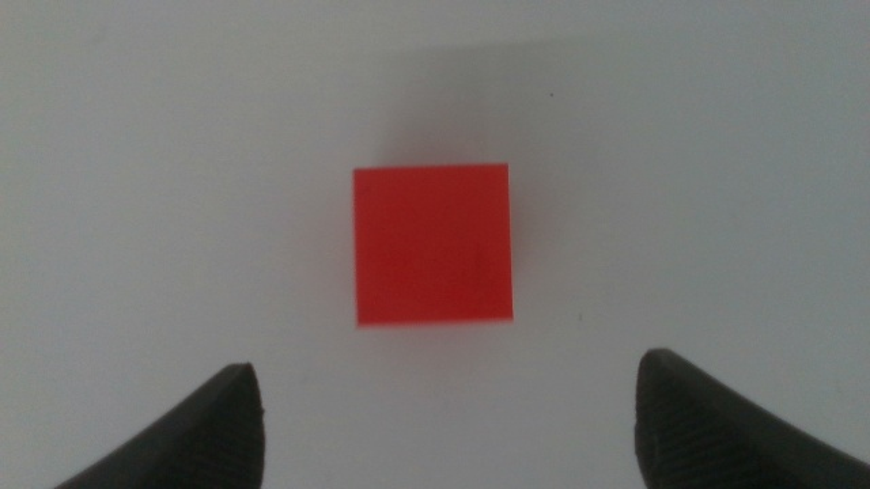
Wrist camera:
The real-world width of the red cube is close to 0.049 m.
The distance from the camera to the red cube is 0.193 m.
